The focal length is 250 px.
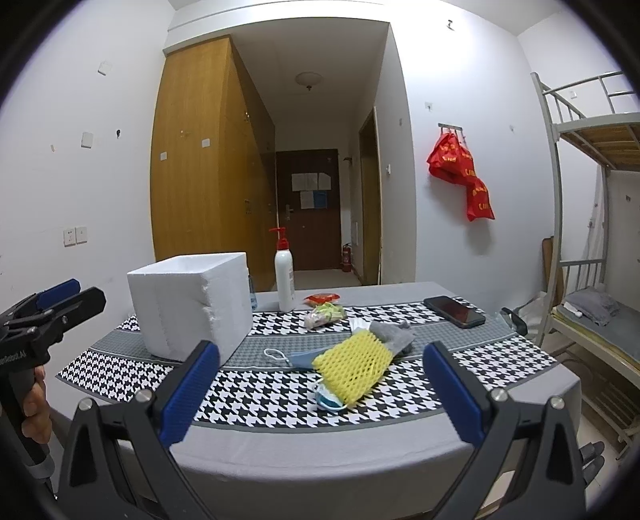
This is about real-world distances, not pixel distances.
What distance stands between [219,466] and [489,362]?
405mm

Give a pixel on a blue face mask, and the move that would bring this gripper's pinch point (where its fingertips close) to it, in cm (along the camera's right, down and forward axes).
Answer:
(298, 358), offset (-3.4, 9.3, 22.1)

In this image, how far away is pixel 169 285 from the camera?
1.062 ft

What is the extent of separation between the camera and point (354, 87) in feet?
7.756

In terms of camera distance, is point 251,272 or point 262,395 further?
point 251,272

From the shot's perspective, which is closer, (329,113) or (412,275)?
(412,275)

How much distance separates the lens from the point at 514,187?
138.1 centimetres

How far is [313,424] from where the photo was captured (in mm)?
244

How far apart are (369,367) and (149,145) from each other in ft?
6.537

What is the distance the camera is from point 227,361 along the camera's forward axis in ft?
1.238

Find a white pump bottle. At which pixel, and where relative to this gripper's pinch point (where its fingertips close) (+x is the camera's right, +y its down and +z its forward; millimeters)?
(285, 280), offset (-83, -17, 434)

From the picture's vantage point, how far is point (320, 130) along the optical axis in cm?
367.0

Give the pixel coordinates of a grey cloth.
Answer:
(394, 336)

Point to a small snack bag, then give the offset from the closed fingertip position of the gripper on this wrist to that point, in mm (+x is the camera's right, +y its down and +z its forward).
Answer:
(324,314), offset (7, 50, 365)

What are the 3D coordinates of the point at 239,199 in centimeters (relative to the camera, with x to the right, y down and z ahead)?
(-69.1, -62.1, 194.0)

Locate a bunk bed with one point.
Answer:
[606, 227]

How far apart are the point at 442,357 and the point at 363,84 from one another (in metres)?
3.145

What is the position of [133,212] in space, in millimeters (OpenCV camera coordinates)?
(-1255, -401, 1249)

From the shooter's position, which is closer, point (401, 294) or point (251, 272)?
point (401, 294)

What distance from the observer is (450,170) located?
1.265m

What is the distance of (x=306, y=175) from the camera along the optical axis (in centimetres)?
386.1

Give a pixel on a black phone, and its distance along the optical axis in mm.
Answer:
(454,311), 491 mm

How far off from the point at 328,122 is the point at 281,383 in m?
4.280
